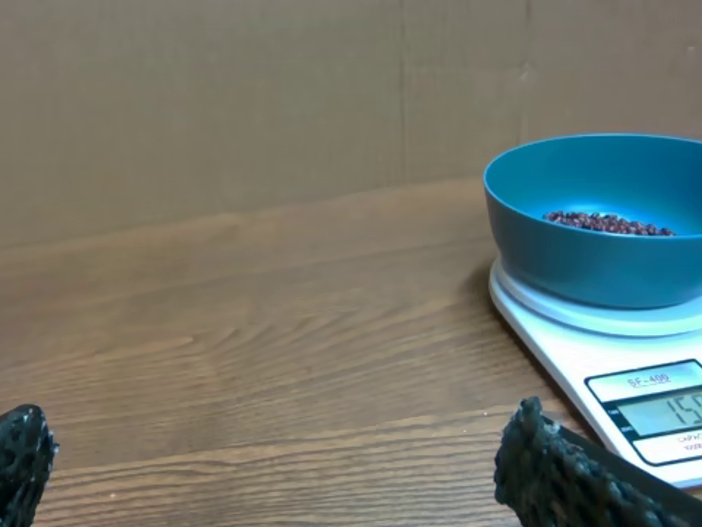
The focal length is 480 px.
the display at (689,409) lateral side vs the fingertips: right
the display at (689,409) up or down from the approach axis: down
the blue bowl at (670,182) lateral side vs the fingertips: right
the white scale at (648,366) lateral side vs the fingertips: right
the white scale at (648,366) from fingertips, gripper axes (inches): 8 right / 4 down / 6 forward
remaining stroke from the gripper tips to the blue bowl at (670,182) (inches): 11
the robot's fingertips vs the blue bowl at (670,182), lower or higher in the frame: lower
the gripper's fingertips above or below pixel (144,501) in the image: above
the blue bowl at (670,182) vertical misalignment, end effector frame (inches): 1 down
